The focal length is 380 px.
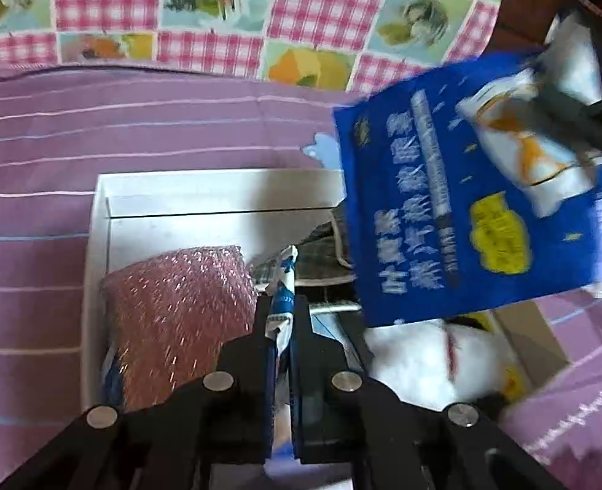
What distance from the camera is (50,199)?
0.760 ft

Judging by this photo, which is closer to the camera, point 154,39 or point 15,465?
point 15,465

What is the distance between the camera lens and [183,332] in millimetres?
154

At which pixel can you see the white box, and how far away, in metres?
[99, 227], 0.192 metres

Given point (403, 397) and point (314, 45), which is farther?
point (314, 45)

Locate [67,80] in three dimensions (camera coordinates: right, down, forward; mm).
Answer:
(-261, -179, 332)

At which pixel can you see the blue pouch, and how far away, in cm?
(484, 201), 11.3 cm

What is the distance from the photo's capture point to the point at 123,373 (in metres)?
0.136

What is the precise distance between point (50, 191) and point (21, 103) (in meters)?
0.160

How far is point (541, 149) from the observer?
0.100 meters

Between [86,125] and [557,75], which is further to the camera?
[86,125]

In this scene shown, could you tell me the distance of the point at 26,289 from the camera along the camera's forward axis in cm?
18.4

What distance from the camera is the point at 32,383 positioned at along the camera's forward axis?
0.152 metres

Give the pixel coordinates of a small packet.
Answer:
(280, 288)

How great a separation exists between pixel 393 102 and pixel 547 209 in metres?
0.075

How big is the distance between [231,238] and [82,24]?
1.017 ft

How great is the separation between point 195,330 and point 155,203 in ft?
0.378

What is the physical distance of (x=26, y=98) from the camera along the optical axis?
30.2cm

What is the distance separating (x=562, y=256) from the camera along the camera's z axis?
0.092 m

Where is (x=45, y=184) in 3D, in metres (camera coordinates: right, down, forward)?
(-0.197, -0.042, 0.239)
